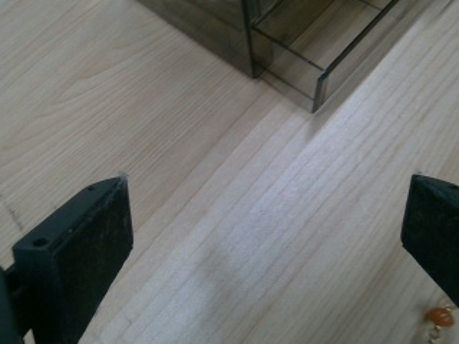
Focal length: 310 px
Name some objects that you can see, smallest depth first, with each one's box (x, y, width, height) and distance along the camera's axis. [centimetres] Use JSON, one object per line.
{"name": "brown bead bracelet", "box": [425, 305, 30, 39], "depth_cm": 12.5}
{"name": "transparent gray drawer box", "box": [139, 0, 287, 112], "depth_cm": 18.3}

